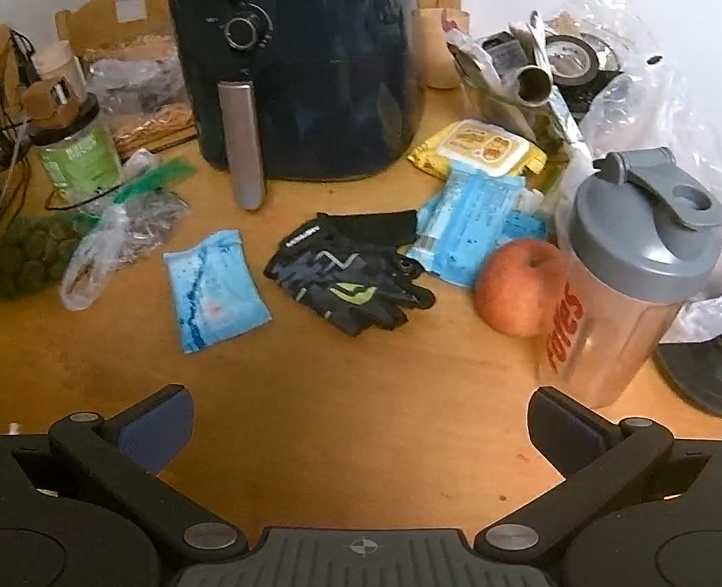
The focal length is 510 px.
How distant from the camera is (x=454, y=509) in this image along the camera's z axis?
1.023 ft

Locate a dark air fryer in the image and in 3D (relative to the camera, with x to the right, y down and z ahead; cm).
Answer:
(295, 44), at (-5.7, -21.5, 40.7)

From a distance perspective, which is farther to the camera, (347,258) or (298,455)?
(347,258)

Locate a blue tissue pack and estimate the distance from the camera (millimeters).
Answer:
(216, 291), 429 millimeters

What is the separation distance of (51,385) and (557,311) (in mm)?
408

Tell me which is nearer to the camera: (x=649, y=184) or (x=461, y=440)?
(x=649, y=184)

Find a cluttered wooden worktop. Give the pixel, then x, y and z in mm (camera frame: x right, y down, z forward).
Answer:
(370, 428), at (7, 95, 354)

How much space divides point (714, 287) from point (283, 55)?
39.5 cm

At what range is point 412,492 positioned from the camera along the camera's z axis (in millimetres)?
322

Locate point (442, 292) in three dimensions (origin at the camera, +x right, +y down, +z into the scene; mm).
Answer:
(68, -1, 428)

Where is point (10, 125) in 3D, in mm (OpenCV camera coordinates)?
(-551, -256, 641)

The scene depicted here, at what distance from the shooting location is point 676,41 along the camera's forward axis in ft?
1.945

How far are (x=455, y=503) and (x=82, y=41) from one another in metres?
1.002

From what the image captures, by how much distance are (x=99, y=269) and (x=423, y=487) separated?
361 mm

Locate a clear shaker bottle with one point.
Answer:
(624, 284)

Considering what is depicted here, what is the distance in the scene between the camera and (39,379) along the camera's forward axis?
1.289 feet

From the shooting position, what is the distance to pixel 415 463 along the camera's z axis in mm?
335

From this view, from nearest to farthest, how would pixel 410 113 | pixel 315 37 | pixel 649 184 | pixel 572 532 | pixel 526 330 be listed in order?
pixel 572 532, pixel 649 184, pixel 526 330, pixel 315 37, pixel 410 113

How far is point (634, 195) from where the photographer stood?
23.0cm

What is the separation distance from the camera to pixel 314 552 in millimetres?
62

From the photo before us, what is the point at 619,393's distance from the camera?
32.3 cm

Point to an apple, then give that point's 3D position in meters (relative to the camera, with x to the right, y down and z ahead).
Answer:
(518, 287), at (0.113, -0.004, 0.362)
